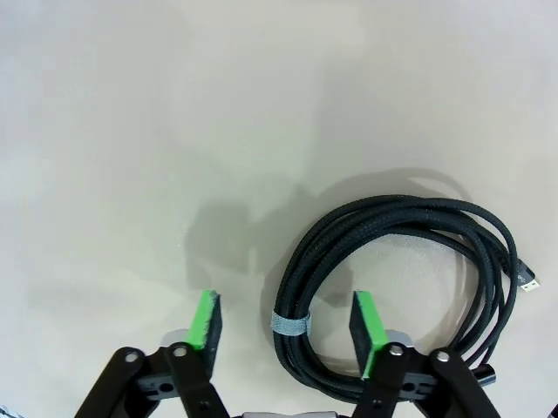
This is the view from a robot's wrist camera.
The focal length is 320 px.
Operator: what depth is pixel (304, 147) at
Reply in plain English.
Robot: From the lens, pixel (304, 147) is about 13.6 centimeters away.
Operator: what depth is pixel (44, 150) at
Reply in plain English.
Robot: From the lens, pixel (44, 150) is about 13.6 centimeters away.
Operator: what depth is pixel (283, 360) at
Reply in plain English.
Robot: From the lens, pixel (283, 360) is about 16.3 centimeters away.
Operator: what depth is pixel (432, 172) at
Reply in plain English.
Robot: From the lens, pixel (432, 172) is about 13.9 centimeters away.
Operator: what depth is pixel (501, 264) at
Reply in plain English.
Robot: From the lens, pixel (501, 264) is about 14.8 centimeters away.
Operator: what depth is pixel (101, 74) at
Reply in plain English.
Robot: From the lens, pixel (101, 74) is about 12.4 centimeters away.
